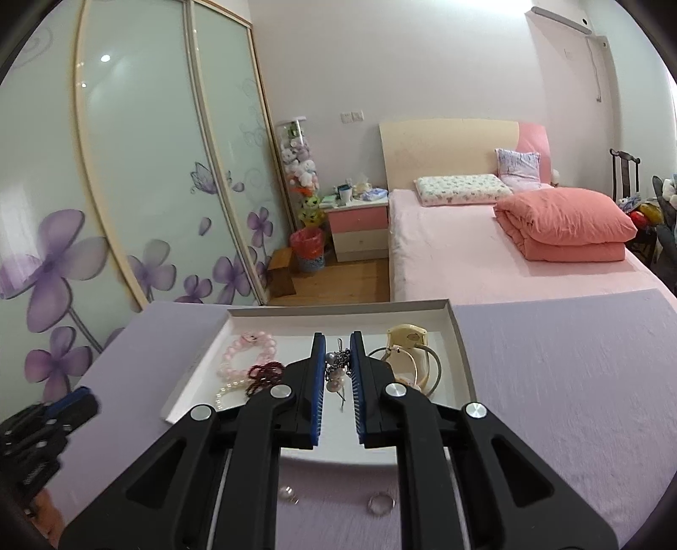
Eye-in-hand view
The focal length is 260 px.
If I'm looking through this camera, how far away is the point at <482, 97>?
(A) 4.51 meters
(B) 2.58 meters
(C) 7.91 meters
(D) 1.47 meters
D

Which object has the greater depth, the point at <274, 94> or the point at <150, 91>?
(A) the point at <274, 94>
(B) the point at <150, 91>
A

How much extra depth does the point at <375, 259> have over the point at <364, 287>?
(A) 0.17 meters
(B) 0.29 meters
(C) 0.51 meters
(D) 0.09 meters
B

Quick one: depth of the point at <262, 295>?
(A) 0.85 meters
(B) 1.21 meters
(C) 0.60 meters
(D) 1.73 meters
D

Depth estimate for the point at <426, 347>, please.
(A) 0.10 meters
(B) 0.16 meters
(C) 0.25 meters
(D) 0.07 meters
C

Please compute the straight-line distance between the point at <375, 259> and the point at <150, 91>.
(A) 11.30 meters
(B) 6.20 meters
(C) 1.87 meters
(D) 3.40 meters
C

